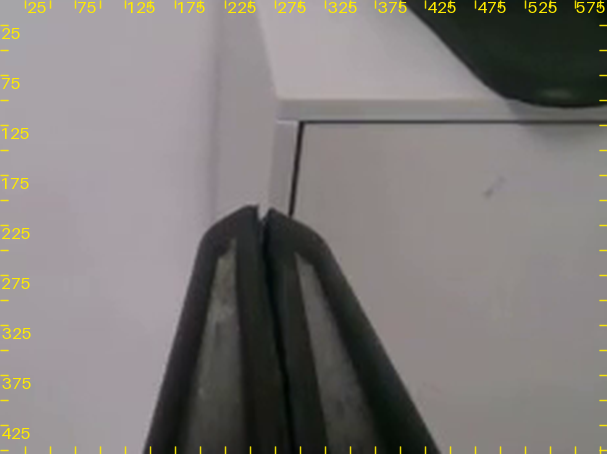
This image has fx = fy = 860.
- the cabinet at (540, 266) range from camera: 456 millimetres
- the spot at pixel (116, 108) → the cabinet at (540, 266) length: 386 millimetres
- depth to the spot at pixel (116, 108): 702 millimetres
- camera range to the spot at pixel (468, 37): 403 millimetres
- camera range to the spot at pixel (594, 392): 533 millimetres
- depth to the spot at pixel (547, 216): 435 millimetres
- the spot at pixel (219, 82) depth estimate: 659 millimetres
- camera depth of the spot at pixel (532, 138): 403 millimetres
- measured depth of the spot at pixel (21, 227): 754 millimetres
